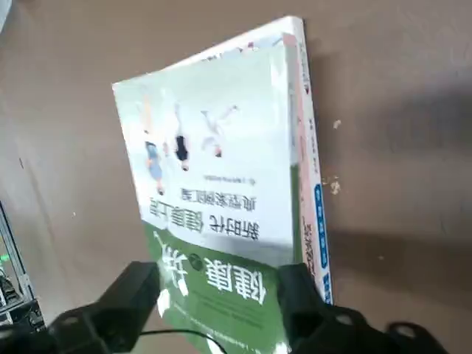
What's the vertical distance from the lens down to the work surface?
Roughly 16.6 cm

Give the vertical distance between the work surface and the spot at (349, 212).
Roughly 0.0 cm

